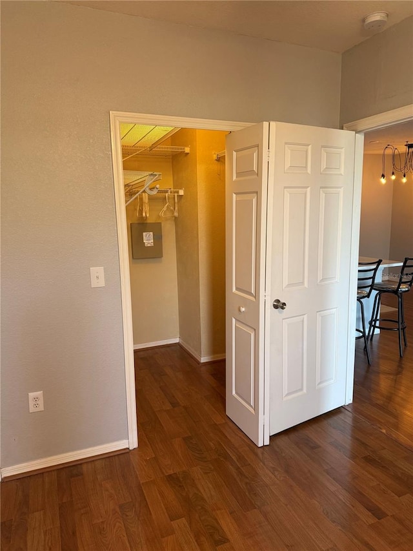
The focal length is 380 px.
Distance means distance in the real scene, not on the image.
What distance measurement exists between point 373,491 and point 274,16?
2.83m

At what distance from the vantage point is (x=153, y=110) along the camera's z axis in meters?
2.34

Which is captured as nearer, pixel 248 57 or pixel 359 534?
pixel 359 534

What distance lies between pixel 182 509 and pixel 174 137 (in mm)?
3580

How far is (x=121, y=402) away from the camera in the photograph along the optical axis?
8.37 ft

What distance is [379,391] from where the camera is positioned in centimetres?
330

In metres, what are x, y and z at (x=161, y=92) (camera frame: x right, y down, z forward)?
(-0.28, -1.14, 2.35)

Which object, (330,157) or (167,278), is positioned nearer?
(330,157)

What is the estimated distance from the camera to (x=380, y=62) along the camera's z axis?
2523 millimetres

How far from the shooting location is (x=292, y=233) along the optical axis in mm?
2490

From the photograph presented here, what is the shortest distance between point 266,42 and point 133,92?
1.02 meters

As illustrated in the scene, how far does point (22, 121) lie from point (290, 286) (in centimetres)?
190

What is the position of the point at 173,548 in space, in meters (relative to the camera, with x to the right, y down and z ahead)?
(-0.16, 1.30, 1.80)

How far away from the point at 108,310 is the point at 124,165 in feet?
7.47

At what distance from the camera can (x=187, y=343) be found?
4.39 metres

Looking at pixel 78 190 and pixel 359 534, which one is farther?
pixel 78 190

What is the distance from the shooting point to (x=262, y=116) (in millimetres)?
2658

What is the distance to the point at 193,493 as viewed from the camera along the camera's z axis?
7.10 feet

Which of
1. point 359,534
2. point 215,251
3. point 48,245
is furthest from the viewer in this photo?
point 215,251

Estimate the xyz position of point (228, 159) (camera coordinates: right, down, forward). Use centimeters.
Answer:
(15, -81, 265)

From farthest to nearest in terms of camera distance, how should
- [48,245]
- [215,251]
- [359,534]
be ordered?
[215,251]
[48,245]
[359,534]

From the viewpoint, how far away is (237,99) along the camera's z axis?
255cm

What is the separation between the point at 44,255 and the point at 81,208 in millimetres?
351
